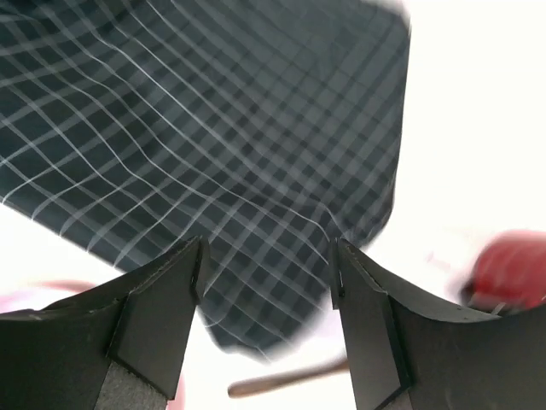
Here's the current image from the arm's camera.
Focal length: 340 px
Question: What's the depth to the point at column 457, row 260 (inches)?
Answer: approx. 10.8in

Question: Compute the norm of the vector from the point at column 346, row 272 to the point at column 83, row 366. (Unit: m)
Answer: approx. 0.084m

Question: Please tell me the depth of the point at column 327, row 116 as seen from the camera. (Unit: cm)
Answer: approx. 26.3cm

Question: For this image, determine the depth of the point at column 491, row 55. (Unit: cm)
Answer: approx. 26.7cm

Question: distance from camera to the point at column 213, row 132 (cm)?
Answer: approx. 26.6cm

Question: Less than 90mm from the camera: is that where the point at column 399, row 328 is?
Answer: yes

